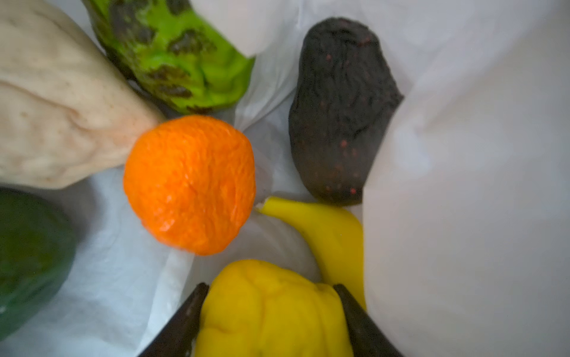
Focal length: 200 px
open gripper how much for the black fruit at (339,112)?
4.2 cm

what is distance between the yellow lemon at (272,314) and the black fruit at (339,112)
7.5 cm

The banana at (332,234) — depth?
10.3 cm

